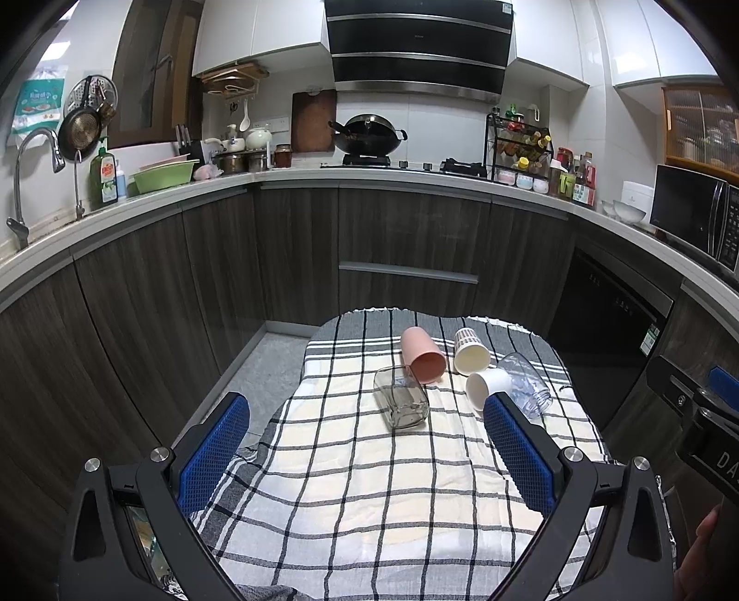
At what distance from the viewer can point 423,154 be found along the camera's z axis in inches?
54.27

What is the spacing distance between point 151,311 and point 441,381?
30.19 inches

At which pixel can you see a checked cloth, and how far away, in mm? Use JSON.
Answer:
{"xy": [369, 471], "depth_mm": 355}

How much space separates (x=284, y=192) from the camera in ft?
3.491

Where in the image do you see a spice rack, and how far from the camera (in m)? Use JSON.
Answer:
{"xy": [517, 147], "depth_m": 1.130}

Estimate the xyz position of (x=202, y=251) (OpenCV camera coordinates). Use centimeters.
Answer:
(-55.5, -21.3, 83.7)

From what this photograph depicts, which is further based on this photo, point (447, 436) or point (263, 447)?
point (447, 436)

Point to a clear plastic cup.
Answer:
[526,385]

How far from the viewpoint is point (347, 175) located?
3.238 ft

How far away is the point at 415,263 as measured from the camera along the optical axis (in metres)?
1.139

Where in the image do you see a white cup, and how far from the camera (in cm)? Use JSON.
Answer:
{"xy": [487, 385], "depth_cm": 42.5}

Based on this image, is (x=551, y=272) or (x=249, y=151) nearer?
(x=551, y=272)

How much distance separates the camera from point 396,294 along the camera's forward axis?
1.222m

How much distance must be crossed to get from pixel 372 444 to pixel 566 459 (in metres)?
0.372

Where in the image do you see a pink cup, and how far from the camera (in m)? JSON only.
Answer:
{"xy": [422, 355], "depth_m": 0.516}

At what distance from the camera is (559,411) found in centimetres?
43.4

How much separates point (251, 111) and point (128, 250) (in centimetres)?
136.4

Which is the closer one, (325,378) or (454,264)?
(325,378)

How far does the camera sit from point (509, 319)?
1.185 metres

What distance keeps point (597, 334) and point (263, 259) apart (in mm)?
1419

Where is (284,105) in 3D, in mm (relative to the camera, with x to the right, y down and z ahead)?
(-486, -1242, 1301)

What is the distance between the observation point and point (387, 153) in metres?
1.199

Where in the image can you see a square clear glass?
(402, 404)
